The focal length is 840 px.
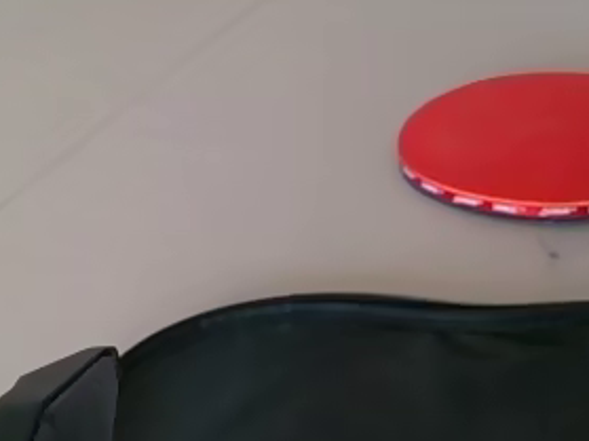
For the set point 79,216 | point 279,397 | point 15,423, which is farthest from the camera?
point 79,216

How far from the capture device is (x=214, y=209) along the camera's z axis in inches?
19.33

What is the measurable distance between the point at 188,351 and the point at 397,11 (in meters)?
0.412

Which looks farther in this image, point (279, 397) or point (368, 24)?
point (368, 24)

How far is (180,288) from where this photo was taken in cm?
43.3

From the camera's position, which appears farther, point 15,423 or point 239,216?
point 239,216

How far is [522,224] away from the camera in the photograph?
0.436 meters

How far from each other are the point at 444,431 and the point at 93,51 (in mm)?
517

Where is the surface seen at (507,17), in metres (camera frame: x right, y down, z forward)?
(0.162, -0.151, 0.656)

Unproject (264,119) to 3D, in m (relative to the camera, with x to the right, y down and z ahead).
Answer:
(-0.020, -0.066, 0.576)

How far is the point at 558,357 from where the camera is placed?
13.36 inches

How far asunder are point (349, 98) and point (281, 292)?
209mm

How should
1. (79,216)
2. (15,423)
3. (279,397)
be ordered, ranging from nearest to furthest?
1. (15,423)
2. (279,397)
3. (79,216)

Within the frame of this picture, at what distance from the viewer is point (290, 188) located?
1.637 ft

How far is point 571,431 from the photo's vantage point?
30.7 centimetres

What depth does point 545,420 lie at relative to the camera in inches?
12.37

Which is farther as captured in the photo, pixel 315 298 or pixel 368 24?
pixel 368 24

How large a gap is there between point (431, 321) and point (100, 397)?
0.878ft

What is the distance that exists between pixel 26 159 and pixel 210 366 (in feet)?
0.907

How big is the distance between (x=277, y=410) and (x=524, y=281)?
0.450ft

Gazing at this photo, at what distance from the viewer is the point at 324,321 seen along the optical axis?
0.383 m

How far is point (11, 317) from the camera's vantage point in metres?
0.432

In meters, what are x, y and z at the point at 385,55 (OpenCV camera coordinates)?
(0.067, -0.119, 0.632)
